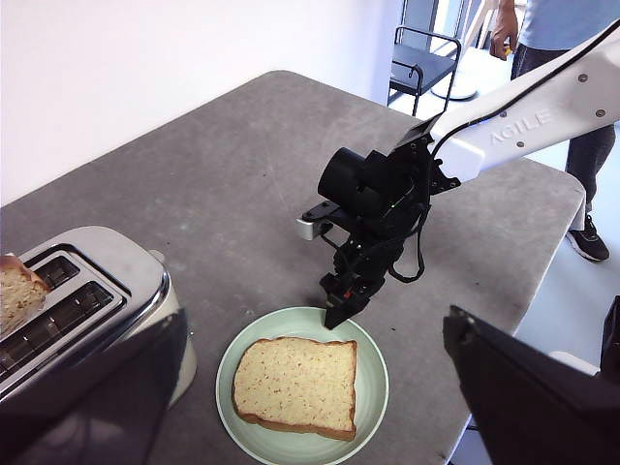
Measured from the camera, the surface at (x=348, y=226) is 50 centimetres away.
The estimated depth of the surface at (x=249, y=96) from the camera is 106 centimetres.
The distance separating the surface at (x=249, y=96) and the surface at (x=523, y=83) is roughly 77 centimetres.
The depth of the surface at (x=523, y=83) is 40 centimetres.
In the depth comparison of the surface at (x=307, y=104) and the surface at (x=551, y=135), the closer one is the surface at (x=551, y=135).
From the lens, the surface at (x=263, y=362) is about 54 centimetres away.
